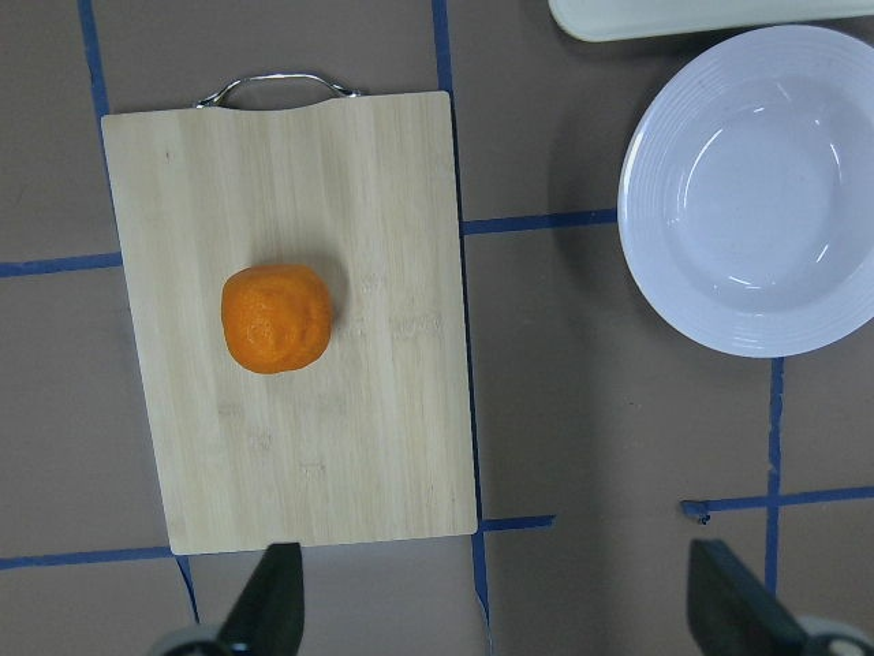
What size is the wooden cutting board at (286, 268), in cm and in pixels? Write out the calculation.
Real size: about 32.7 cm
Edge pixels: (275, 111), (307, 544)
Apparent size = sqrt((307 - 275)^2 + (544 - 111)^2) = 434 px
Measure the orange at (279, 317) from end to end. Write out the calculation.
Real size: about 6.8 cm
Edge pixels: (223, 324), (330, 312)
Apparent size = sqrt((330 - 223)^2 + (324 - 312)^2) = 108 px
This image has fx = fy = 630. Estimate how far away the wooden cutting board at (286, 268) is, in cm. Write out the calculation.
Depth = focal length * real size / apparent size = 630 * 32.7 / 434 = 47.5 cm
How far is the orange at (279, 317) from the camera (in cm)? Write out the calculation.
Depth = focal length * real size / apparent size = 630 * 6.8 / 108 = 39.7 cm
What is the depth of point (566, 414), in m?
0.492
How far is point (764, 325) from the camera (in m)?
0.452
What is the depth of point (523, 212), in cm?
46.2
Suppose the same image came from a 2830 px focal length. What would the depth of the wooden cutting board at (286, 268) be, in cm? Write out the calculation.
Depth = focal length * real size / apparent size = 2830 * 32.7 / 434 = 213.2 cm
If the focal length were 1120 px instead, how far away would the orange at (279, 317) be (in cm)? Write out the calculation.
Depth = focal length * real size / apparent size = 1120 * 6.8 / 108 = 70.5 cm
